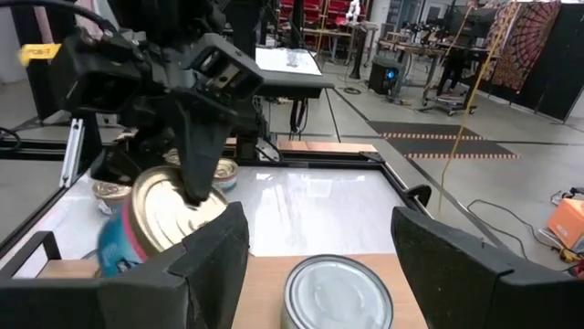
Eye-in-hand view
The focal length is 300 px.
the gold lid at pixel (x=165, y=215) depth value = 7 inches.
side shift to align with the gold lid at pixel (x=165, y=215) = Left: 4 inches.
